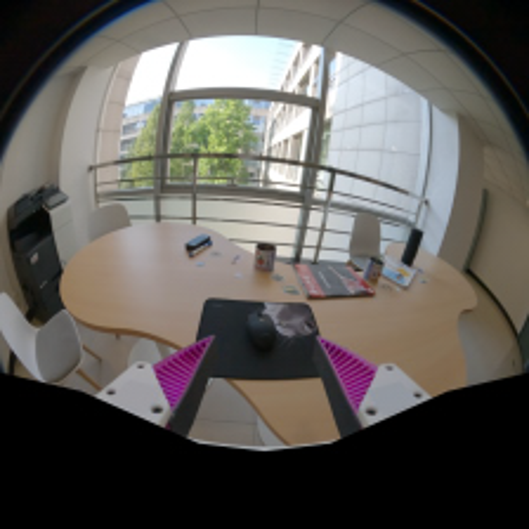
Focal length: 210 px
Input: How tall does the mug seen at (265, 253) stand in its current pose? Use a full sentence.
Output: The mug seen at (265, 253) stands 8.2 cm high.
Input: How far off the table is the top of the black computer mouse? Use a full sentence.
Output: Measured up from the table, the highest point of the black computer mouse is at 4.0 cm.
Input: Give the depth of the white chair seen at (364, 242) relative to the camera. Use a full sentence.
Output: The white chair seen at (364, 242) has a depth from the camera of 168.6 cm.
